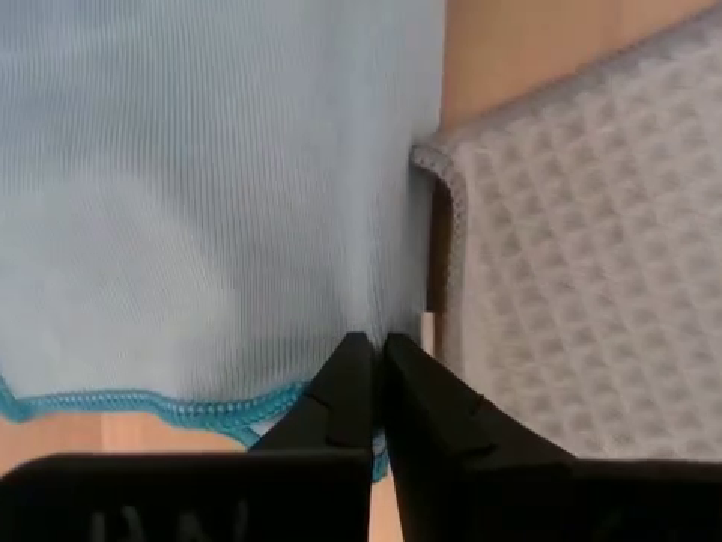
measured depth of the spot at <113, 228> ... 0.123 m
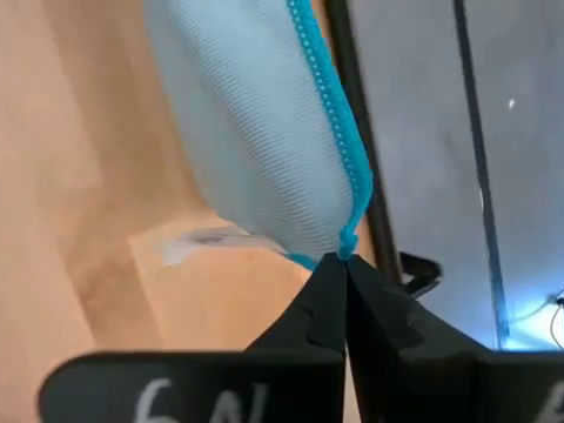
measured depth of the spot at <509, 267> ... 1.849 m
